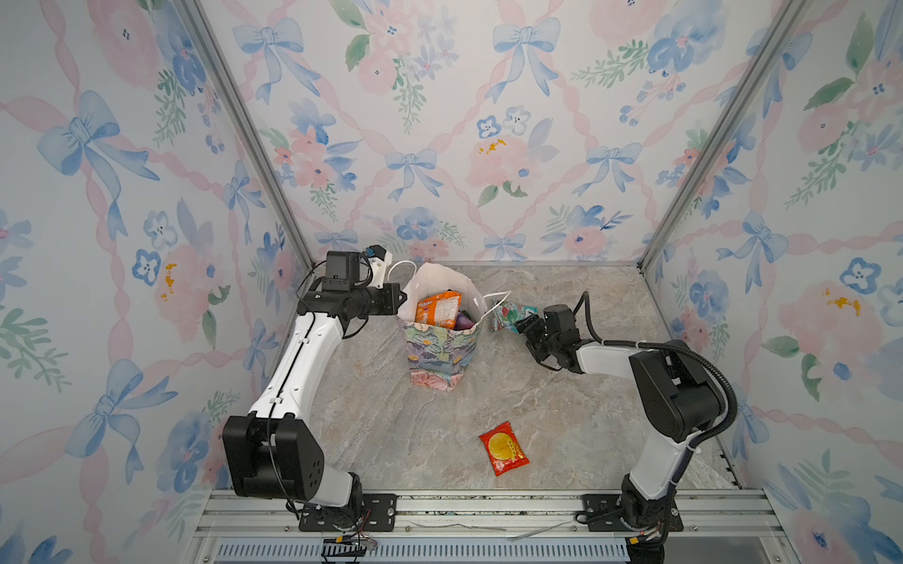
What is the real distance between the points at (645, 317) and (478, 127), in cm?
75.6
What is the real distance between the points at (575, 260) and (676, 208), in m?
0.340
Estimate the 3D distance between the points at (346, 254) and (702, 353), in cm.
99.0
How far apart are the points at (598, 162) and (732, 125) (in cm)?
31.2
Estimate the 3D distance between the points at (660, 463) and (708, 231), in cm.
69.9
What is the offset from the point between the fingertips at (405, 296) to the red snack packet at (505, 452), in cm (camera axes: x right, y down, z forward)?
23.4, 36.8, 0.0
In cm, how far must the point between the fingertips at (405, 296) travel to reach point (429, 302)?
9.3
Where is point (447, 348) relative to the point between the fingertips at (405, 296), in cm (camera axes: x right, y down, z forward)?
9.8, 11.9, -3.1
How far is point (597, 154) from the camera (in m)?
0.964
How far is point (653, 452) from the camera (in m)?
0.591
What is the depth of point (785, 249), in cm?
73.4
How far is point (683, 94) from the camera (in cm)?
84.8
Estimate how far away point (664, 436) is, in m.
0.524
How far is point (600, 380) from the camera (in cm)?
96.0
